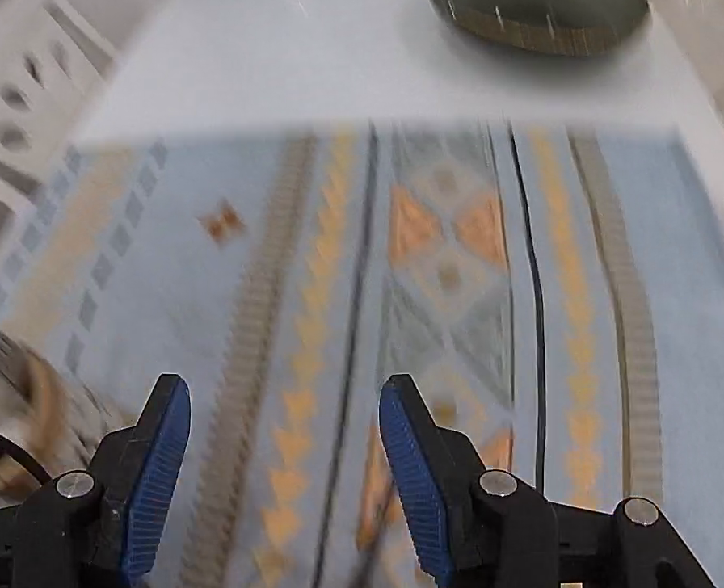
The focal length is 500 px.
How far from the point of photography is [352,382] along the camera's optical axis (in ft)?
1.09

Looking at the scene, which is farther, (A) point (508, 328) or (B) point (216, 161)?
(B) point (216, 161)

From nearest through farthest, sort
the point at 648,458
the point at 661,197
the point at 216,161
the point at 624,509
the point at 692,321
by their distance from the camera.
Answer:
the point at 624,509 < the point at 648,458 < the point at 692,321 < the point at 661,197 < the point at 216,161

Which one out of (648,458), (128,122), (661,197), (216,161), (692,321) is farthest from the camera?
(128,122)

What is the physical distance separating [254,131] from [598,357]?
0.39m

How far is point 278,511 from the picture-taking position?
294 millimetres

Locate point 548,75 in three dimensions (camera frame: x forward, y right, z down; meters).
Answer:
(0.478, 0.212, -0.230)

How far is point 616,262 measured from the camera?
1.167ft

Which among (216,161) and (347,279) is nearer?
(347,279)

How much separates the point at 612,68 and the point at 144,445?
588 mm

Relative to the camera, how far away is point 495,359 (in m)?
0.33

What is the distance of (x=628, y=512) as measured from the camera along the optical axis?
0.07 meters

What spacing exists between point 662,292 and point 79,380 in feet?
1.53

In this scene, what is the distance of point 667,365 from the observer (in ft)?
1.00

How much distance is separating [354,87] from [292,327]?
0.943 ft

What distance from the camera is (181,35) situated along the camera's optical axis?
0.62 m

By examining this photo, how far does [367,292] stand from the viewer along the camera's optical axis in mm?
367

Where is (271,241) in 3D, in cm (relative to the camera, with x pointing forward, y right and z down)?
(40.7, -7.5, -4.3)

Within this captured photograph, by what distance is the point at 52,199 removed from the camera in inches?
18.76

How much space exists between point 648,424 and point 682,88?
0.40 metres

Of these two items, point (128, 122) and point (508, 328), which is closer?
point (508, 328)

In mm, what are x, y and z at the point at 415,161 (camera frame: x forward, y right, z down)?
(435, 50, -118)

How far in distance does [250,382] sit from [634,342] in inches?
10.90
